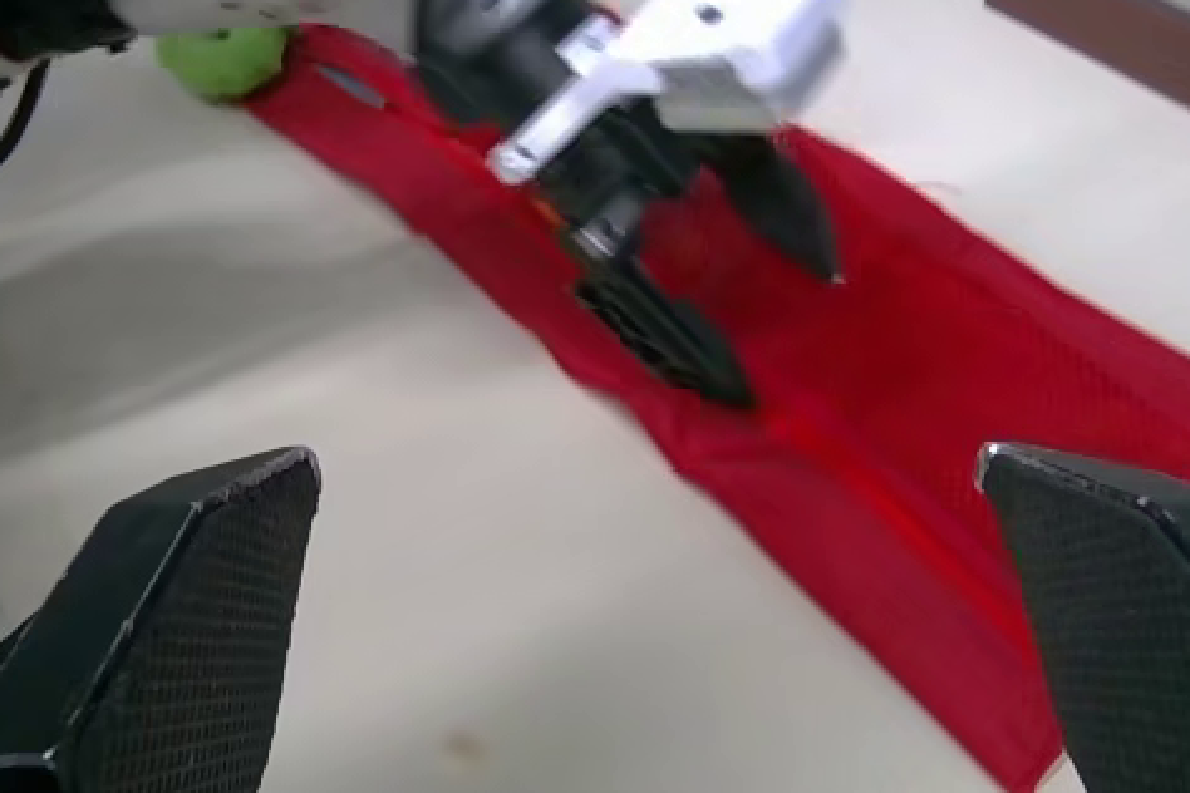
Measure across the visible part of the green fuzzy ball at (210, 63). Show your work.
Physical span ~ 5.4 cm
Opposite edges: (161, 63), (282, 63)
Span in pixels = 282 - 161 = 121 px
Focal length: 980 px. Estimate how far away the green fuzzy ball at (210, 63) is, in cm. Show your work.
Depth = focal length * physical span / span in pixels = 980 * 5.4 / 121 = 43.7 cm
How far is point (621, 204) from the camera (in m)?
0.286
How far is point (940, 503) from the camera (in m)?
0.307
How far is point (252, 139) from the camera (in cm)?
42.6
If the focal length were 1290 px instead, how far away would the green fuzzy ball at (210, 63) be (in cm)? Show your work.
Depth = focal length * physical span / span in pixels = 1290 * 5.4 / 121 = 57.6 cm
